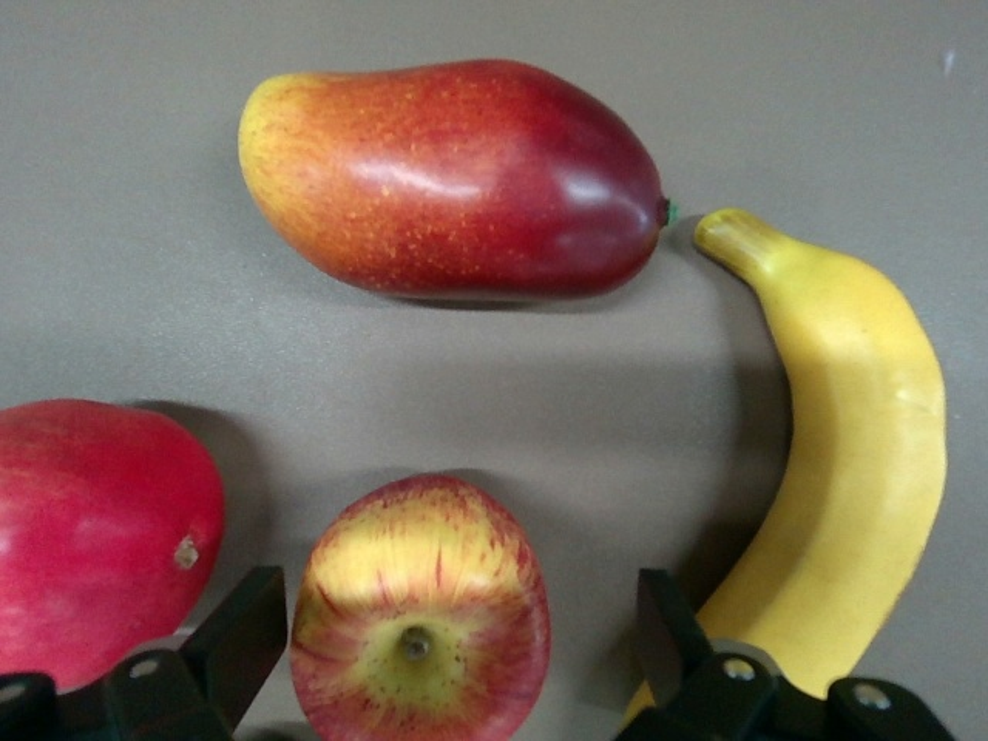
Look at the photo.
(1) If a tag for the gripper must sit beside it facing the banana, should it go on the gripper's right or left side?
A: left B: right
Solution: B
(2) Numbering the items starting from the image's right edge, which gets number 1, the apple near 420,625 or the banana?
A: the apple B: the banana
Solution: B
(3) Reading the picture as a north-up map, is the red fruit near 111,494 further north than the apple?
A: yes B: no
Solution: A
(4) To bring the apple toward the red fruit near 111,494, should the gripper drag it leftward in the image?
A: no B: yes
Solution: B
